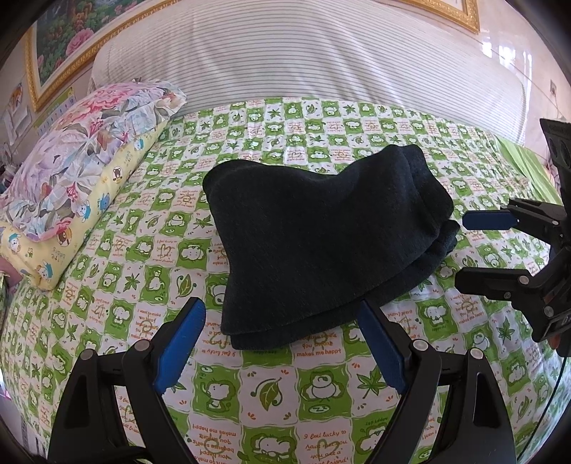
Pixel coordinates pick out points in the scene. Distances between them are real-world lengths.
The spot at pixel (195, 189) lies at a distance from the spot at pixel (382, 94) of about 46.1 cm.
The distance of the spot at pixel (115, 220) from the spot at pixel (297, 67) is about 46.1 cm.
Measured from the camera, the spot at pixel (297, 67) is 36.6 cm away.
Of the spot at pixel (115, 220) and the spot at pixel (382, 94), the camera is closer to the spot at pixel (115, 220).
